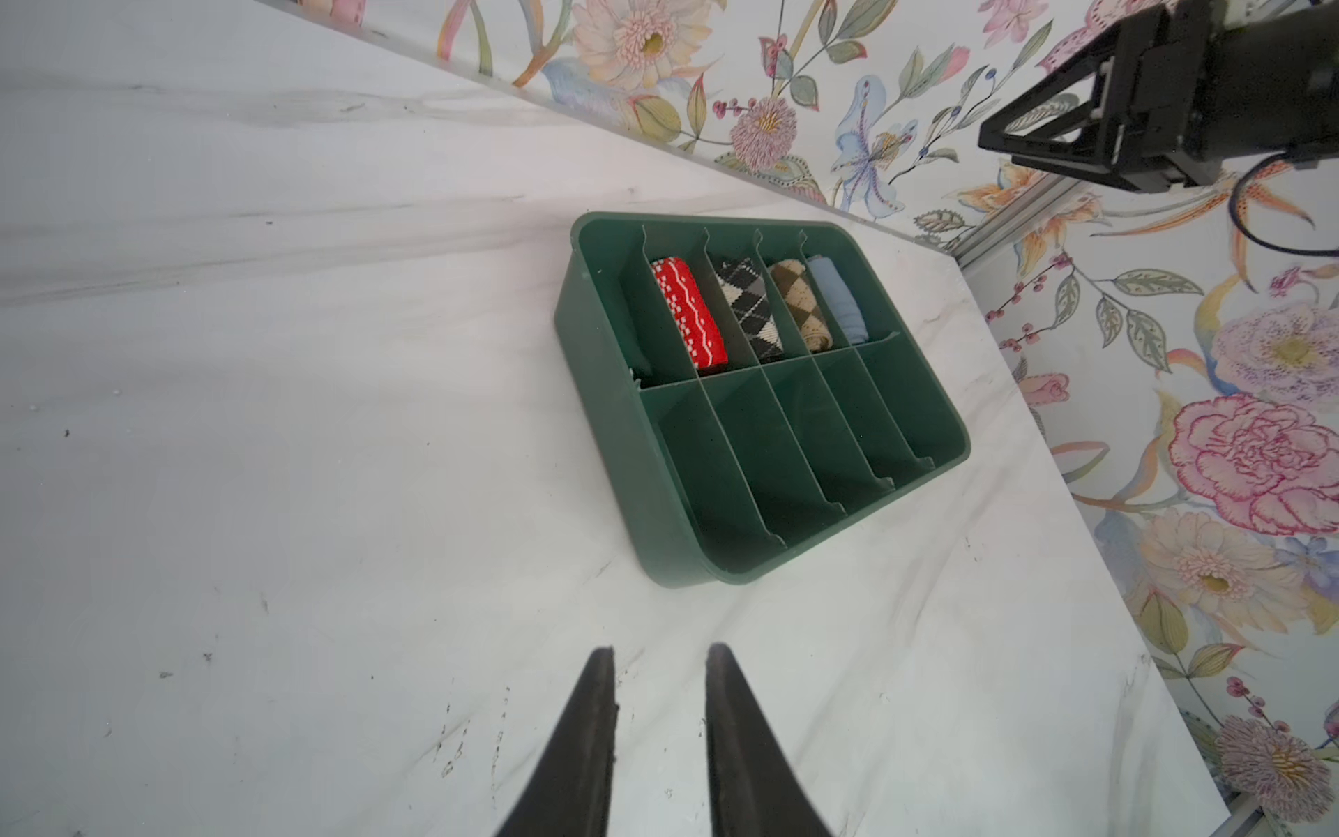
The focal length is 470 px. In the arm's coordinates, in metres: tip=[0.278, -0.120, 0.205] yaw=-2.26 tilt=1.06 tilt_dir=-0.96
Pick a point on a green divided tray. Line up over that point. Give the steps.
Green divided tray: pixel (755, 455)
Where the gripper would land: (495, 693)
Gap right in the picture ≈ 0.160 m
Gap up in the picture ≈ 0.147 m
Picture right, in the arm's axes = (cos(yaw), sin(yaw)) = (cos(-2.26), sin(-2.26)) = (-0.636, -0.772)
Picture up, in the arm's axes = (-sin(yaw), cos(yaw)) = (0.772, -0.636)
Move = gap right · picture right + gap up · picture up = 0.160 · (-0.636, -0.772) + 0.147 · (0.772, -0.636) = (0.012, -0.217) m
Goal = tip + move = (0.278, -0.120) + (0.012, -0.217) = (0.290, -0.337) m
Distance to move = √(0.012² + (-0.217)²) = 0.217 m
Lined up already (within 0.02 m)? 0.217 ≥ 0.02, so no
